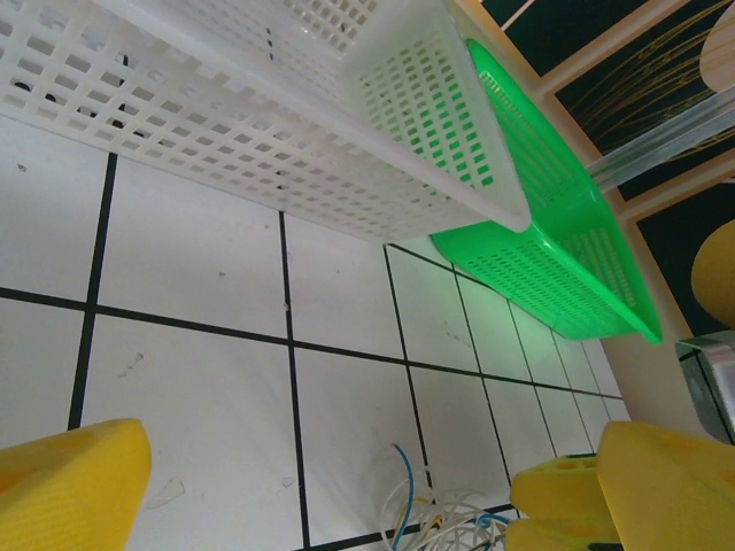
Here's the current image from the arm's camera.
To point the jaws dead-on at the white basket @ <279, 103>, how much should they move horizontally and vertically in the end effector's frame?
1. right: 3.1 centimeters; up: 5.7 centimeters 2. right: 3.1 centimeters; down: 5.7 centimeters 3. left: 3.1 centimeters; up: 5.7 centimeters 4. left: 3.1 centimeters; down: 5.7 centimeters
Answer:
3
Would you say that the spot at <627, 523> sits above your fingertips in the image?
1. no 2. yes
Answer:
1
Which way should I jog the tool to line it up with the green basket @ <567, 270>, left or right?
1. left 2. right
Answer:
2
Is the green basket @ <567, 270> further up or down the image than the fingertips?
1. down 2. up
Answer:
2
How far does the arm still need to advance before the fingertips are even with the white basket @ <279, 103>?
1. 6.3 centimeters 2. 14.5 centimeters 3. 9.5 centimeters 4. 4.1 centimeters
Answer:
3
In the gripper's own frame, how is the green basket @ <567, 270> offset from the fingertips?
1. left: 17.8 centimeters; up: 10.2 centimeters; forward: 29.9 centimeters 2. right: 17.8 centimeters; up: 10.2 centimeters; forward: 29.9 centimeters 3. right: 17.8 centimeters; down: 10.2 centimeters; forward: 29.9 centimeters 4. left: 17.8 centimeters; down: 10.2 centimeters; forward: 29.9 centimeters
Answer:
3
